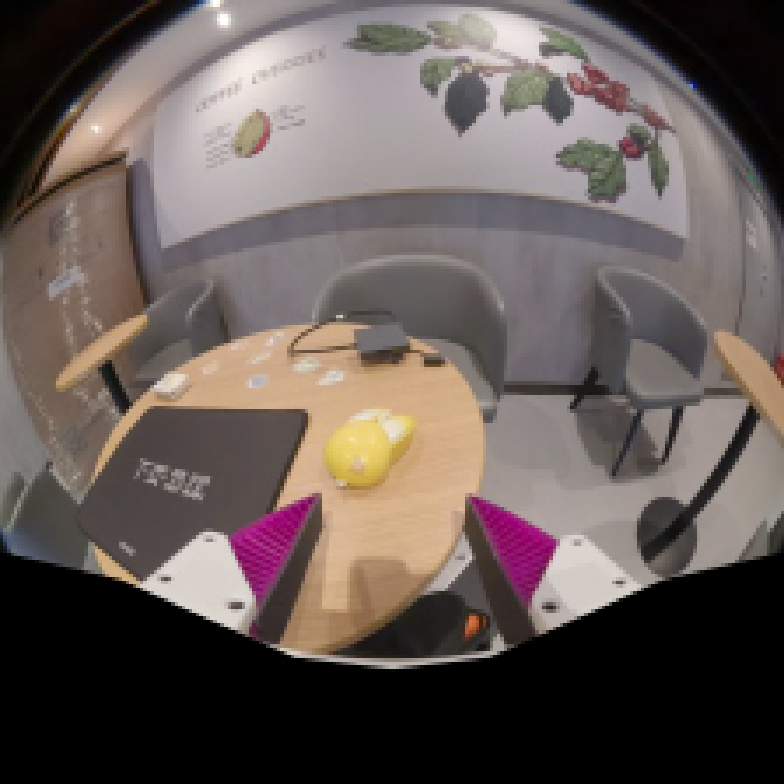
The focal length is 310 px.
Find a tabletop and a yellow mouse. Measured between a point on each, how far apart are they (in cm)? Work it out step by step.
Tabletop: pixel (351, 526), depth: about 24.2 cm
Yellow mouse: pixel (369, 446), depth: about 27.4 cm
Gap in the image plane: about 6.7 cm
Depth gap = 27.4 - 24.2 = 3.2 cm
Straight-line distance = sqrt(gap in the image plane^2 + depth gap^2) = sqrt(6.7^2 + 3.2^2) = 7.4 cm
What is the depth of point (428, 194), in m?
1.093
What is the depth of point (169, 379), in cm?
42.9
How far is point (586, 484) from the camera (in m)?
1.147
